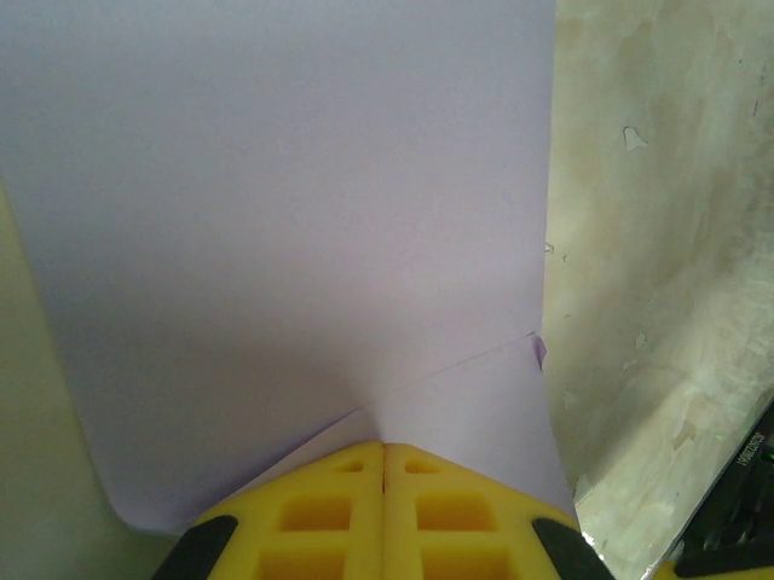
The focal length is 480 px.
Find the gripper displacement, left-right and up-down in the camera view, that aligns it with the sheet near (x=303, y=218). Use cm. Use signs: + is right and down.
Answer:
-1.2, -5.2
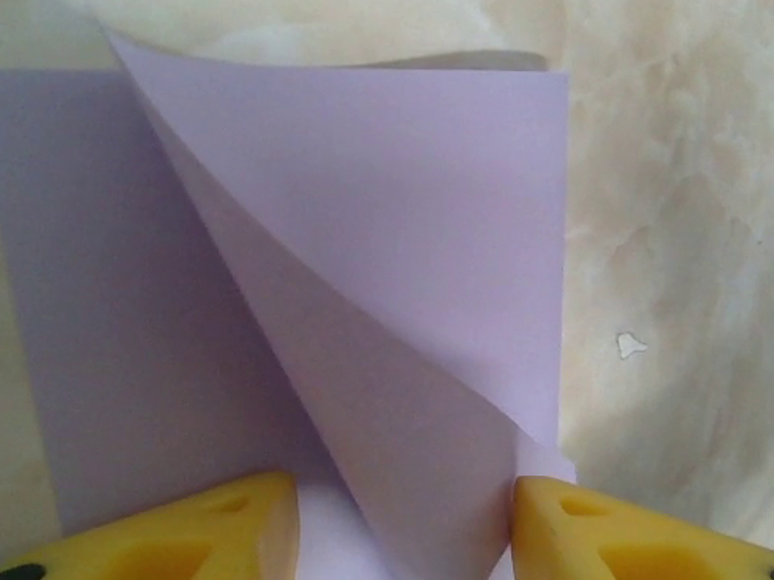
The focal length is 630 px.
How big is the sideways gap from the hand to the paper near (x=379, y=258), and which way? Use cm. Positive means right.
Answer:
-0.4
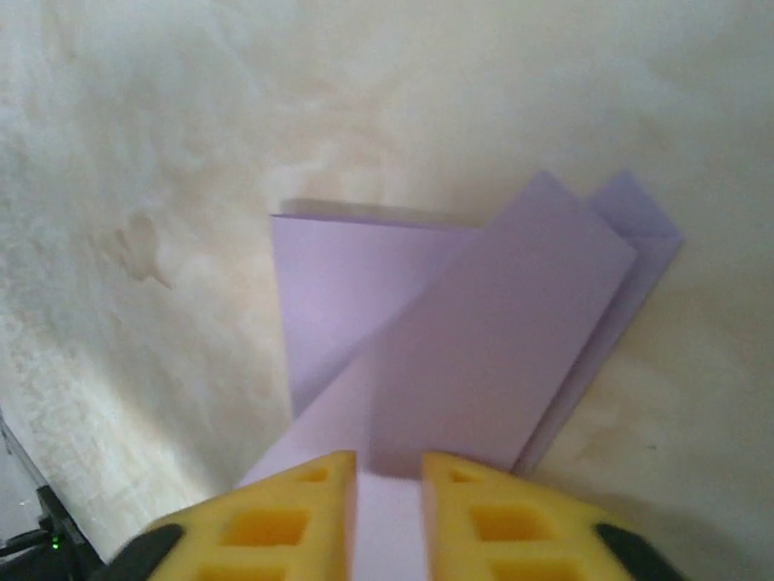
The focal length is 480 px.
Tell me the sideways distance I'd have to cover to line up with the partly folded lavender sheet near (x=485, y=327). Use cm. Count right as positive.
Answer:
1.6
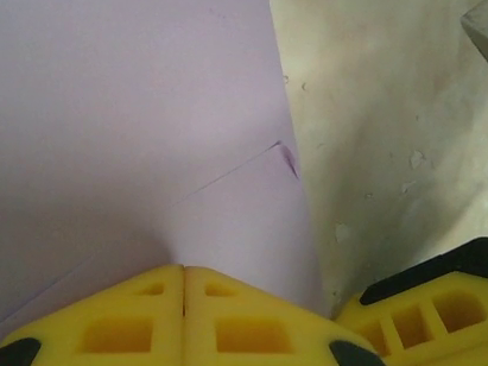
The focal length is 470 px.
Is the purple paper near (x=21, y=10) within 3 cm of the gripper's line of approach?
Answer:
nope
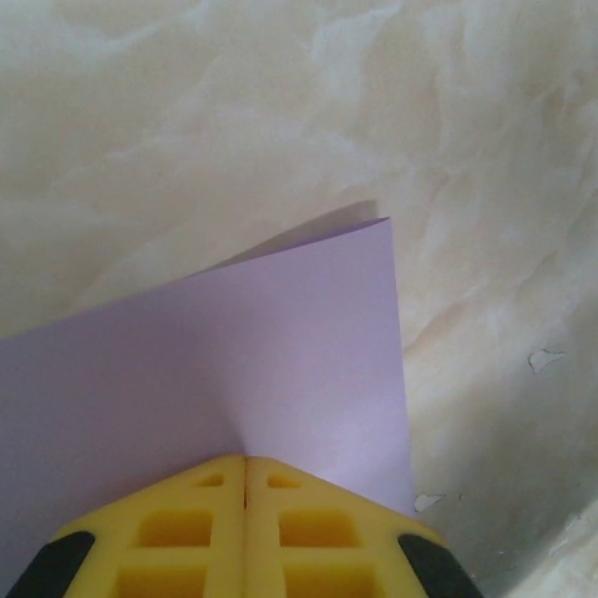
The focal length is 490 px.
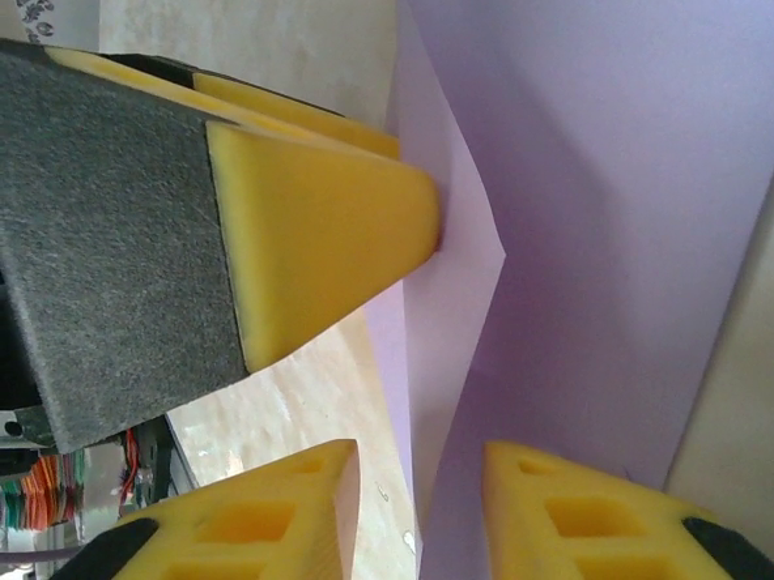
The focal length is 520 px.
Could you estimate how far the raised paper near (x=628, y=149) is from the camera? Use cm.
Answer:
8.8
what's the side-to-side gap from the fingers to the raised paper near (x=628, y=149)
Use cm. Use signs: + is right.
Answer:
3.5
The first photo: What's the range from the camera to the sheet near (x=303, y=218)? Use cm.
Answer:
6.9
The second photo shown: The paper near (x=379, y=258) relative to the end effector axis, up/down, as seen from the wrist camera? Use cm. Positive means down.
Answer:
-3.1
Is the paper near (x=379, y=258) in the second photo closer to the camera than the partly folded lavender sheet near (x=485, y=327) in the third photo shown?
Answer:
nope
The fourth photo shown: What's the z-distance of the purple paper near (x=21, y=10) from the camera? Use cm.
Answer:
7.4
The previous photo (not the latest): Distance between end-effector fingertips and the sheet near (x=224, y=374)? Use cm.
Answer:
2.3
